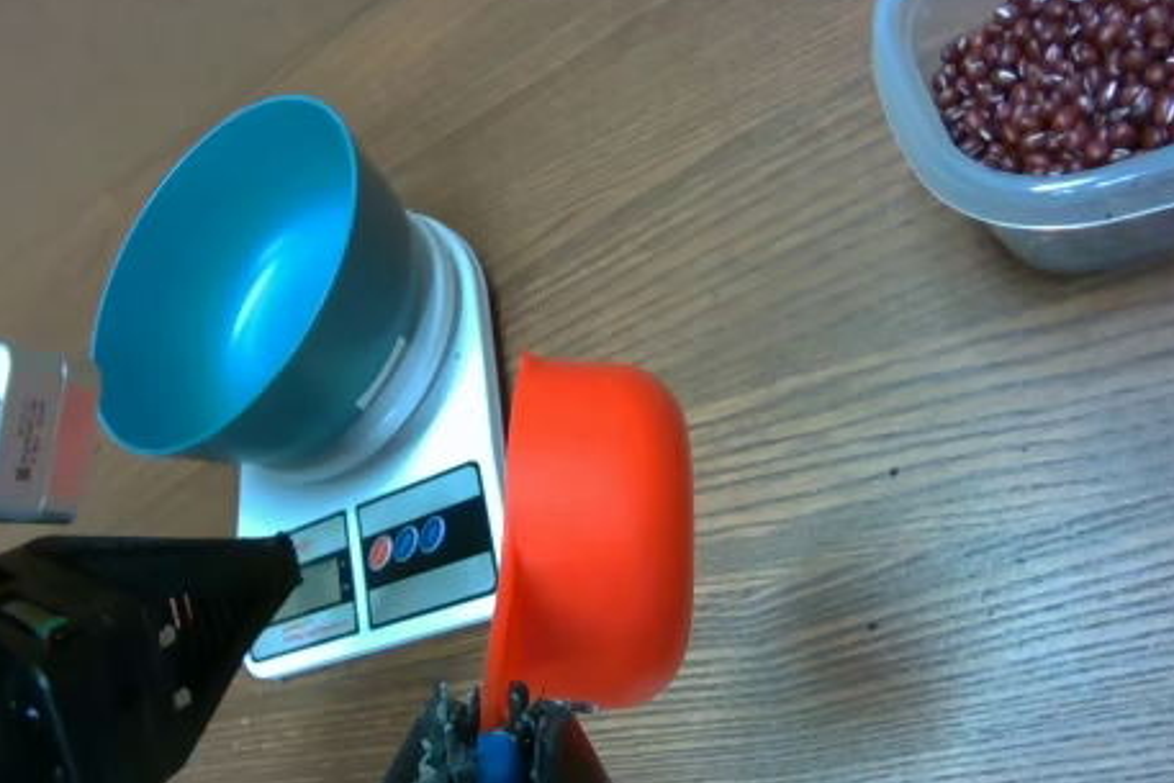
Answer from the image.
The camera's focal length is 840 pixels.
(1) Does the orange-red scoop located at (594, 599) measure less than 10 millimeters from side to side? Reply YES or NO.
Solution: NO
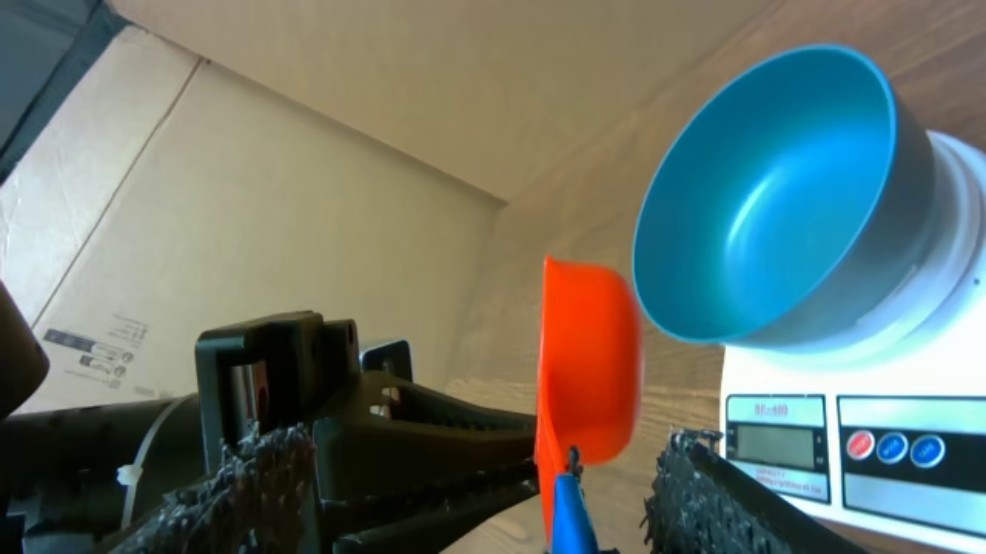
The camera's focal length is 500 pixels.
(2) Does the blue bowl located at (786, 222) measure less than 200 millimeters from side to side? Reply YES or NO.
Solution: YES
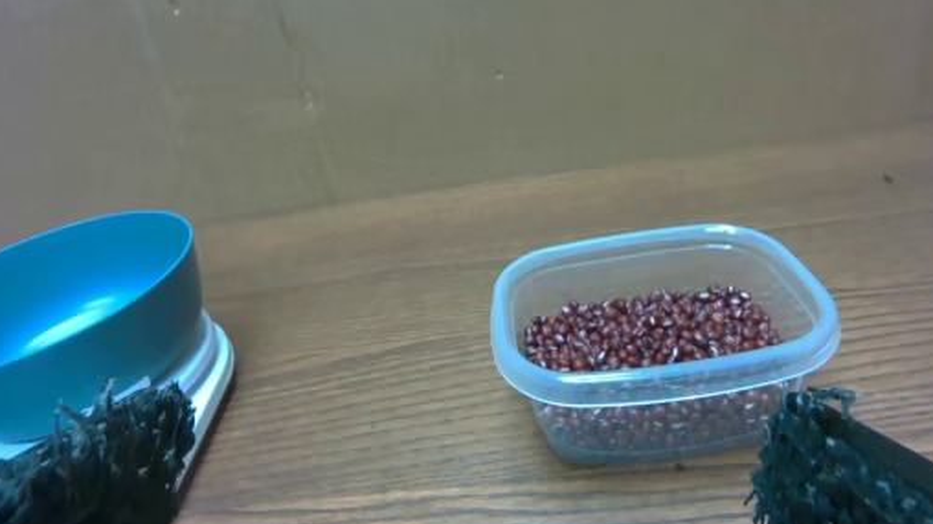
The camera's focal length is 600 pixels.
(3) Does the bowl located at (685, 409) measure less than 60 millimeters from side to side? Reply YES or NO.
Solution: NO
